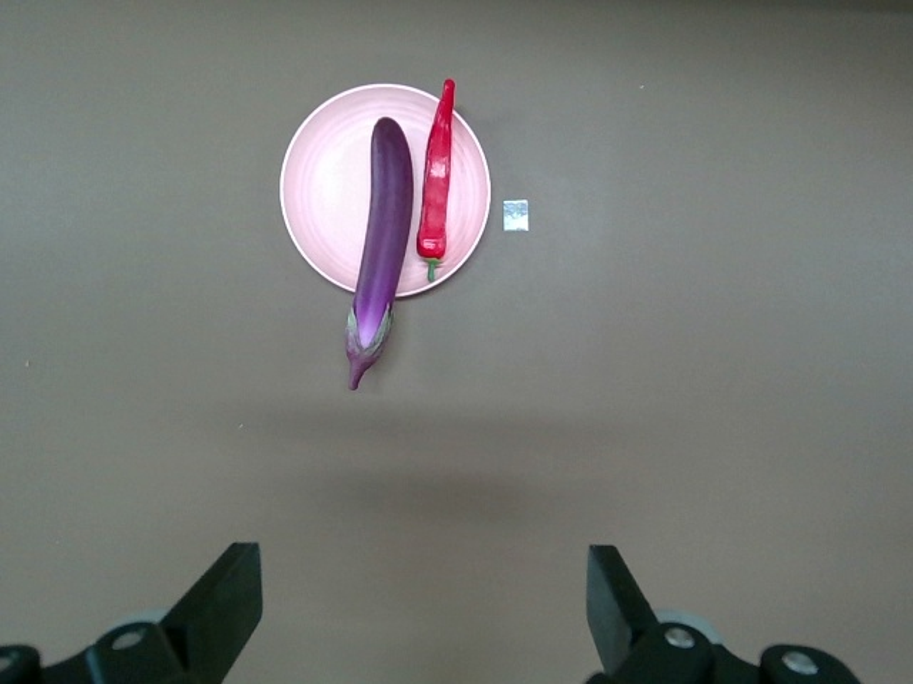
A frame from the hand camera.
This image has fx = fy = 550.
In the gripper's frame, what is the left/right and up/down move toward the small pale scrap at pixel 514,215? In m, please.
Right 0.062 m, up 0.159 m.
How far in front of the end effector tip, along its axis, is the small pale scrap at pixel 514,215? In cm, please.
~40.0 cm.
